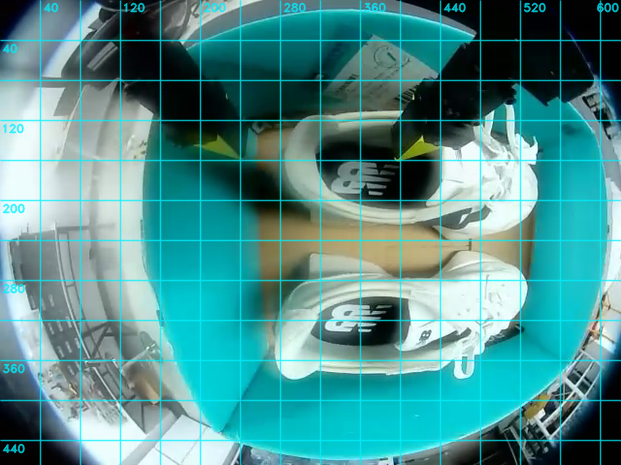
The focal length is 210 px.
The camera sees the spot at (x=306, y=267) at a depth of 9 inches.
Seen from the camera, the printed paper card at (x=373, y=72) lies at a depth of 4 inches.
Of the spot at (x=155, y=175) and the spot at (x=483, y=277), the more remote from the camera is the spot at (x=483, y=277).
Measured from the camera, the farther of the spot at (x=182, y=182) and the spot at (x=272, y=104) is the spot at (x=272, y=104).
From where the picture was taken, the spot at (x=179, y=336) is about 4 inches away.
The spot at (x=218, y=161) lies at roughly 6 inches from the camera.
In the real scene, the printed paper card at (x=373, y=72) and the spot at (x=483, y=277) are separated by 8 inches, point to point.
